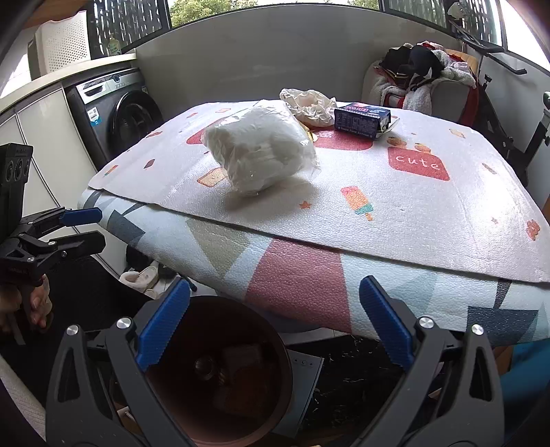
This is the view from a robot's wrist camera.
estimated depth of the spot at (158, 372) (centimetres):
26.6
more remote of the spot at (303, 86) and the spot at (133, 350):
spot at (303, 86)
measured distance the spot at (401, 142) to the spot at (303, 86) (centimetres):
105.5
